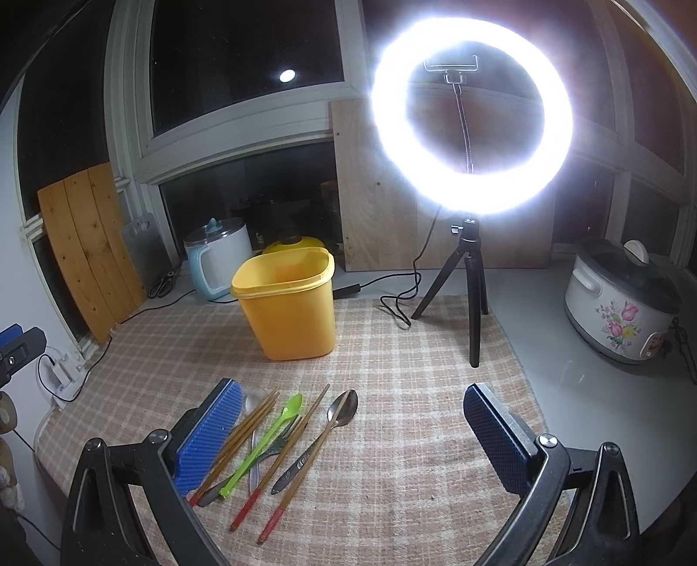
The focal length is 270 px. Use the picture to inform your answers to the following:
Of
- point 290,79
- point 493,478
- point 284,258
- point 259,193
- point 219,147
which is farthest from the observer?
point 259,193

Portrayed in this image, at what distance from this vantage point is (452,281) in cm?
57.1

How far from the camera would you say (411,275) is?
2.008ft

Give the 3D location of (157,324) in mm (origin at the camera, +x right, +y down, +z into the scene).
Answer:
(-474, 54, 531)

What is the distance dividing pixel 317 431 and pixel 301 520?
11.8cm

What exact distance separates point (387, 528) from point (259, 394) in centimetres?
25.1

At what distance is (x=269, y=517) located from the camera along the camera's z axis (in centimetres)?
20.8

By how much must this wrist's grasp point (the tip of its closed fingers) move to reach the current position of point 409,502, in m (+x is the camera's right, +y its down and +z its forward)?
(0.059, 0.169, 0.085)

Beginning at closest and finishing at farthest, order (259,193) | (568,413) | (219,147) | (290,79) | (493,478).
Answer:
(493,478)
(568,413)
(290,79)
(219,147)
(259,193)

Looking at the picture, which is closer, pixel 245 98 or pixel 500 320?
pixel 500 320

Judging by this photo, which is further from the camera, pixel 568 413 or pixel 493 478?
pixel 568 413

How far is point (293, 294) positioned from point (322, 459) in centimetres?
20.6

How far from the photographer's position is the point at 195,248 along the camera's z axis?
1.721 feet

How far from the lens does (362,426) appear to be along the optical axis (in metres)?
0.31

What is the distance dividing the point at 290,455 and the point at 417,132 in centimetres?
62.9

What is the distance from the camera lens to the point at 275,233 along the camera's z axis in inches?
29.59

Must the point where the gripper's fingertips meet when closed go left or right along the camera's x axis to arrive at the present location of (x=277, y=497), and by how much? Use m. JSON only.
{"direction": "left", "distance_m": 0.082}

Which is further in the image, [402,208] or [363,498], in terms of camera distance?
[402,208]

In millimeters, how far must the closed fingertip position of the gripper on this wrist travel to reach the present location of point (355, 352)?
291

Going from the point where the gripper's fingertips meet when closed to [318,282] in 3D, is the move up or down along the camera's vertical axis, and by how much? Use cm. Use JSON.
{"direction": "up", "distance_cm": 6.1}

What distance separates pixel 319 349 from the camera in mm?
405

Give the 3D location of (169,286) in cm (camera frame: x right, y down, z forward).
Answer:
(-55.8, -4.9, 68.8)

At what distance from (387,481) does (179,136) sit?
87.6 centimetres

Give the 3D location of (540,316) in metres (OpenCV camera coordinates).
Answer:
(0.374, 0.028, 0.432)

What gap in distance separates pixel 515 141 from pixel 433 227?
0.31m

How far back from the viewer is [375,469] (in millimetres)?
255

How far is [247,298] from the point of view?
1.086 feet
